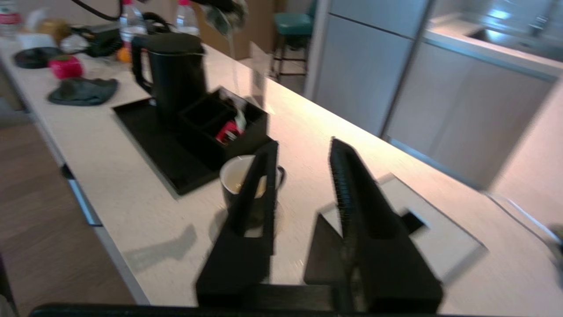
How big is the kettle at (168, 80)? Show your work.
Real span ≈ 20.7 cm
Edge pixels: (166, 33), (172, 128)
Span in pixels = √((172 - 166)² + (128 - 33)²) = 95 px
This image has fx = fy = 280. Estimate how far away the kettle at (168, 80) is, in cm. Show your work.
Distance = focal length · real span / span in pixels = 280 · 20.7 / 95 = 61.0 cm
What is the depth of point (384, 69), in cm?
162.6
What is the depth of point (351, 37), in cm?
171.8
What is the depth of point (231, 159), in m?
0.563
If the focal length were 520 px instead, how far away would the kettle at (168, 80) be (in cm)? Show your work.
Distance = focal length · real span / span in pixels = 520 · 20.7 / 95 = 113.3 cm
